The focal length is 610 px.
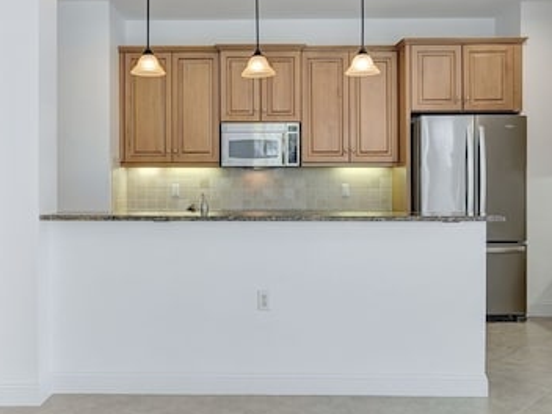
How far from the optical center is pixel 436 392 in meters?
3.63

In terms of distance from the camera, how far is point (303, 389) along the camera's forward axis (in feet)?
11.8

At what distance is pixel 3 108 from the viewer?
330 cm

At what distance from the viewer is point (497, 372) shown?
13.6 feet

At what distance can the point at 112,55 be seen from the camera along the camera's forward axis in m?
5.62

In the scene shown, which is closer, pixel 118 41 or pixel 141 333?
pixel 141 333

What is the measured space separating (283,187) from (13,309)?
338 centimetres

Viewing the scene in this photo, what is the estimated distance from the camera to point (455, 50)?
5.70 meters

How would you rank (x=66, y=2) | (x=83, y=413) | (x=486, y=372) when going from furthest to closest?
(x=66, y=2), (x=486, y=372), (x=83, y=413)

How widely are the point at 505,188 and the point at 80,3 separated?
4203mm

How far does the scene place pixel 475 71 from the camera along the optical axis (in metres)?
5.69

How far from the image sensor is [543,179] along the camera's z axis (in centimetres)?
586

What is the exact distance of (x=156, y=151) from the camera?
5.90 m

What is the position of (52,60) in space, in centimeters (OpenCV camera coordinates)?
(-132, -86, 351)

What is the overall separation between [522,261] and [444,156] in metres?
1.18

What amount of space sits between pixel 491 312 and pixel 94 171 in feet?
12.5

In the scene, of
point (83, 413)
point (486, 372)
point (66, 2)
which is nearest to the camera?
point (83, 413)

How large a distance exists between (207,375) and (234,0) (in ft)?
11.1

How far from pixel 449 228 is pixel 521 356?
1499 mm

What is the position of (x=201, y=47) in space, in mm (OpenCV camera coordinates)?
(-724, -1543, 5847)

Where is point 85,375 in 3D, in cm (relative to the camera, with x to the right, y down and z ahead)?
(-112, 98, 358)

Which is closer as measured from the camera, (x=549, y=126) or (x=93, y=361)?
(x=93, y=361)
